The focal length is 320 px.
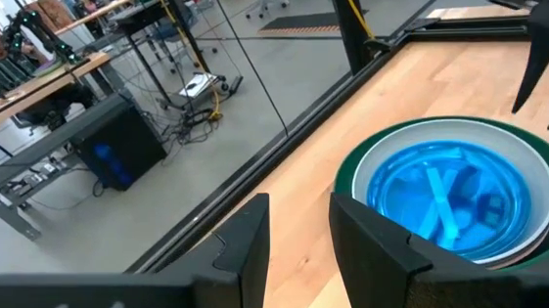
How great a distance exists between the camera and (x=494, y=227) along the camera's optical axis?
31.9cm

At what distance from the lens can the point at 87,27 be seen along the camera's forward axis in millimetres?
3252

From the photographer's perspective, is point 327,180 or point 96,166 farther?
point 96,166

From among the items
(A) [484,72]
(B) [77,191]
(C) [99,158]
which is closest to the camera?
(A) [484,72]

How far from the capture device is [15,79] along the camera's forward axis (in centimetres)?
233.6

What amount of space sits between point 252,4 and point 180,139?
11.877 ft

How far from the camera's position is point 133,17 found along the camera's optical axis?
2652 millimetres

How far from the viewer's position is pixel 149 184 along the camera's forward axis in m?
2.401

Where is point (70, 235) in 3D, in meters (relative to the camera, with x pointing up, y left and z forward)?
(-0.585, 1.465, 2.230)

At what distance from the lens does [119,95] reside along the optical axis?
2.392 metres

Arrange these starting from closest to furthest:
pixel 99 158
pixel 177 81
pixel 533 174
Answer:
pixel 533 174
pixel 99 158
pixel 177 81

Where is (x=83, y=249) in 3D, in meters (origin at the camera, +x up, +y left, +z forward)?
(-0.635, 1.263, 2.053)

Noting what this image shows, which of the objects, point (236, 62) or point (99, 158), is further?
point (236, 62)

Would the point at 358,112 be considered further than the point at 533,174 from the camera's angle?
Yes

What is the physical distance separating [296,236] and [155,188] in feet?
6.892

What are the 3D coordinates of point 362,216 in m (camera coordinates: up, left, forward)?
(-0.016, -0.023, 0.083)

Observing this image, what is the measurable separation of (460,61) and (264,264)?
681 millimetres

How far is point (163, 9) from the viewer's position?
2.725 m

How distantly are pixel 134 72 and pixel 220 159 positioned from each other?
7.757ft

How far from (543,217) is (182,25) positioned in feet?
10.280

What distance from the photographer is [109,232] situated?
2.108m

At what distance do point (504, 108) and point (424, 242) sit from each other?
1.752 feet

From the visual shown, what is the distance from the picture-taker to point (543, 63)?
0.263 metres
